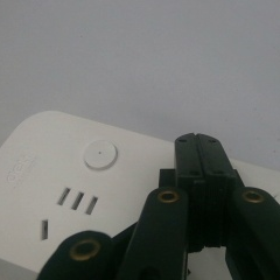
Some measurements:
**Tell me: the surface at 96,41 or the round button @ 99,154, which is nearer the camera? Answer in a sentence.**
Comparing how far the surface at 96,41 and the round button @ 99,154 are from the camera, the nearer is the round button @ 99,154.

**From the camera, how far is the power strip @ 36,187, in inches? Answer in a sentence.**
The power strip @ 36,187 is at a depth of 4.4 in.

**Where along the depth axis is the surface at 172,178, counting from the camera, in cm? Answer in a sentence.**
The surface at 172,178 appears at a camera distance of 8.3 cm.

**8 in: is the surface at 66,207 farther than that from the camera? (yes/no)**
No.

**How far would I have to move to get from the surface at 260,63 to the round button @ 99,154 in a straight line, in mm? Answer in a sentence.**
The direct distance between the surface at 260,63 and the round button @ 99,154 works out to 145 mm.

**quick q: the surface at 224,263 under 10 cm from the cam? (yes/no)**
Yes.

